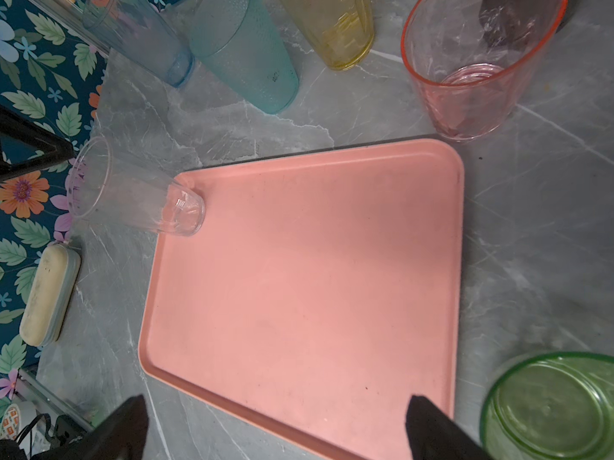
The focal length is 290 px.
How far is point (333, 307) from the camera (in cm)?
28.1
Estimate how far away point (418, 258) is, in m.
0.25
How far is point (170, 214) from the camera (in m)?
0.35
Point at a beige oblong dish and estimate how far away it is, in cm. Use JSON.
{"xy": [47, 297], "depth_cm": 53.1}
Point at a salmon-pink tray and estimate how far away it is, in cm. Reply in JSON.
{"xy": [312, 288], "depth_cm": 29.6}
